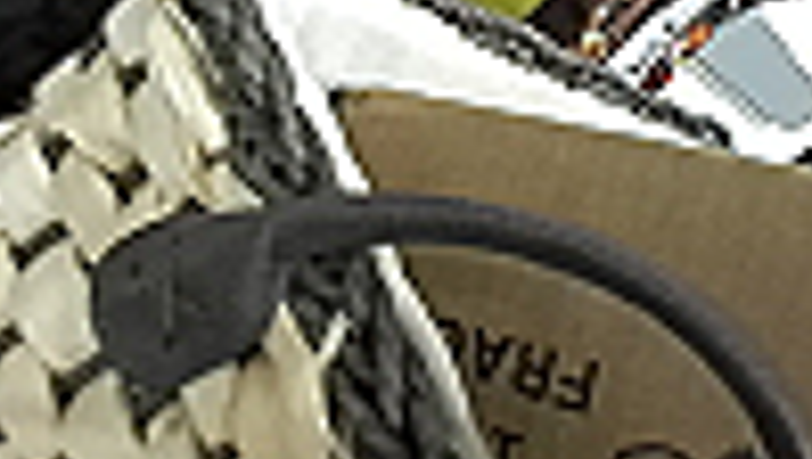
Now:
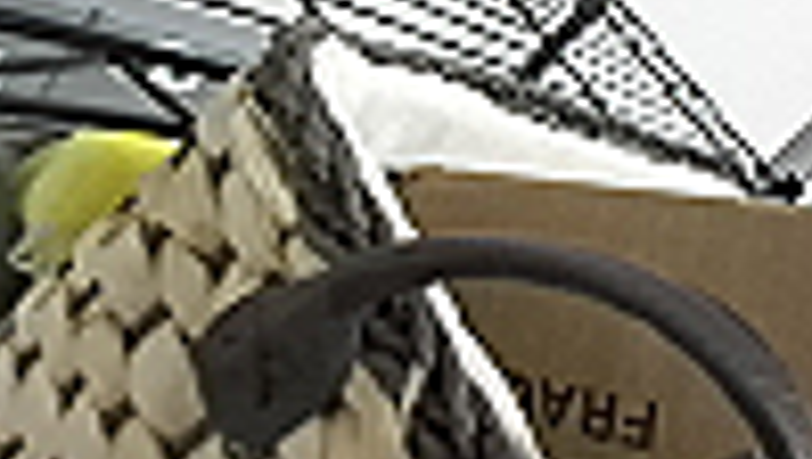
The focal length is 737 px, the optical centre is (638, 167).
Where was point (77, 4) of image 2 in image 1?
out of view
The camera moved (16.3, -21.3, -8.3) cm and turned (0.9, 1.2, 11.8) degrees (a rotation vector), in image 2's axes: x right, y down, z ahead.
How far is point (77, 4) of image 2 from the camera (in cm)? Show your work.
In image 1: out of view, so can't triangulate
Depth ~ 53.9 cm
